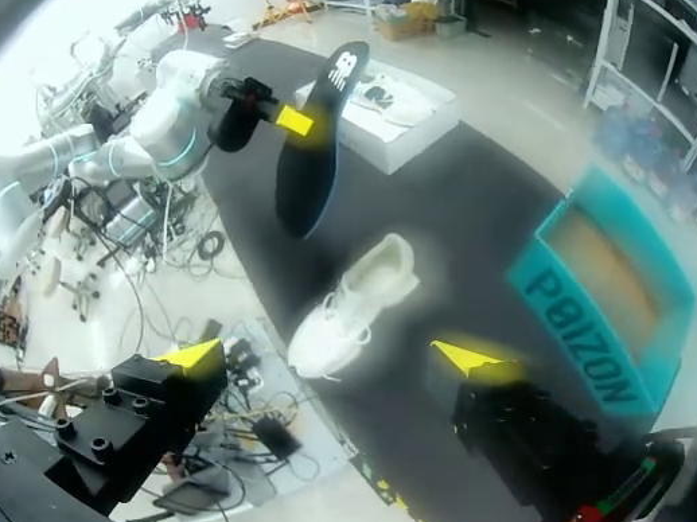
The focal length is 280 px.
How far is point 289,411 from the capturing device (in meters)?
1.044

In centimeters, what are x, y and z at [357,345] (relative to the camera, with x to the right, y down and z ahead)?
(1.5, 13.9, 45.7)

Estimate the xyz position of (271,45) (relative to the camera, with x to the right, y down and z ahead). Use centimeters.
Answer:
(-41.3, -119.2, 119.8)

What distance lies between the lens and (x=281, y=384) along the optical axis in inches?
43.29

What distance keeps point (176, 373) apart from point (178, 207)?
208.9 cm

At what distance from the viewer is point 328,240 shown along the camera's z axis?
1.962 feet

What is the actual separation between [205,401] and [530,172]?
0.764 m

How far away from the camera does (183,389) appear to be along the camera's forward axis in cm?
7.2

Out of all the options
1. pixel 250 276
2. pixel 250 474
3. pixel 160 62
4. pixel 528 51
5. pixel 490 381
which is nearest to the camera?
pixel 490 381

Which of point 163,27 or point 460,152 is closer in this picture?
point 460,152

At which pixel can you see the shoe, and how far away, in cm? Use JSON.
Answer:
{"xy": [353, 307], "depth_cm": 41.4}

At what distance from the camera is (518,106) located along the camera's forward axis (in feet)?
5.819

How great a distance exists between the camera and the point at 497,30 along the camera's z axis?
8.150 feet

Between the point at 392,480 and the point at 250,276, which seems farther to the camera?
the point at 250,276

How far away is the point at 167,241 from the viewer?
1.667 m

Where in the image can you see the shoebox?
(588, 347)

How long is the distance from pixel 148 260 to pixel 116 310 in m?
0.479

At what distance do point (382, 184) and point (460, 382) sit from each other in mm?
598

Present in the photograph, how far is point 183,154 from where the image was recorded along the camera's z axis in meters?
0.424
